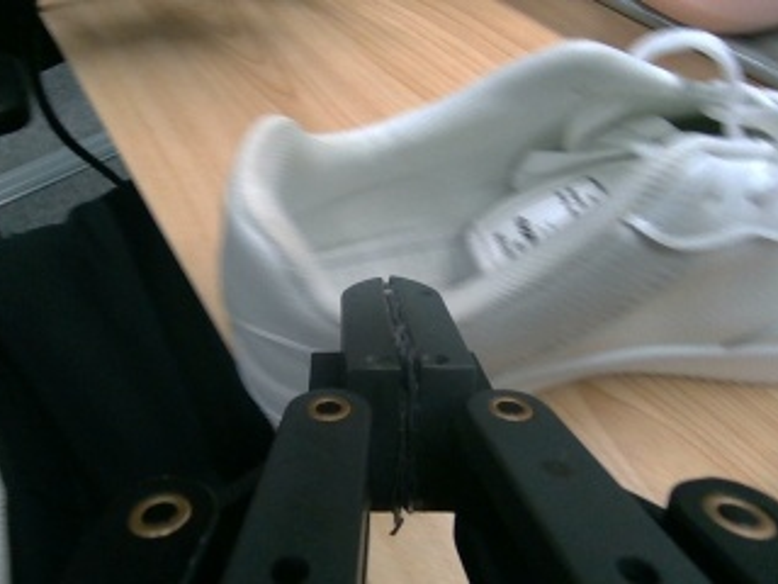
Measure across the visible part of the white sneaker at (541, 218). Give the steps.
Real size: about 9.7 cm
Endpoints: (530, 55), (554, 383)
Size in the image = sqrt((554 - 530)^2 + (383 - 55)^2) = 329 px
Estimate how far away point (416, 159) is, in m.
0.17
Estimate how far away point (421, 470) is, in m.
0.08
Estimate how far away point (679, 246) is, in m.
0.11
